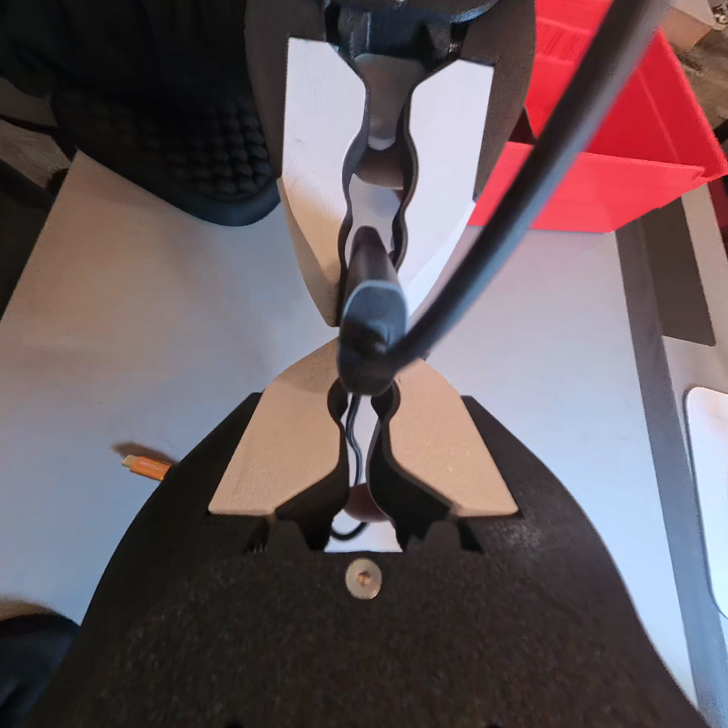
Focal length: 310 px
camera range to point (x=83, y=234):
0.23 m.
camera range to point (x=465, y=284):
0.05 m.
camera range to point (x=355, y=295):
0.07 m.
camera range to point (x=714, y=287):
0.41 m.
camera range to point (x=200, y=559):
0.06 m.
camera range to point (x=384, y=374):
0.07 m.
